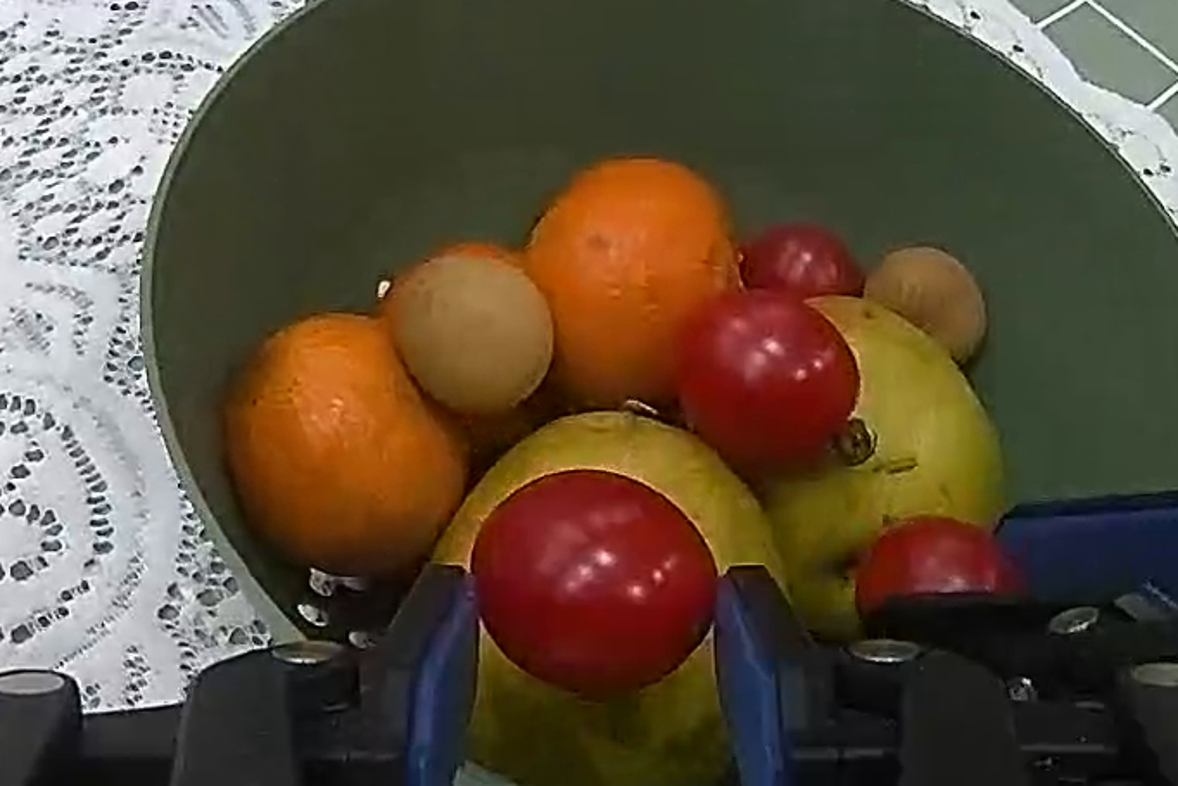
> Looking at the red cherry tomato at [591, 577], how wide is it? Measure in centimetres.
2.9 cm
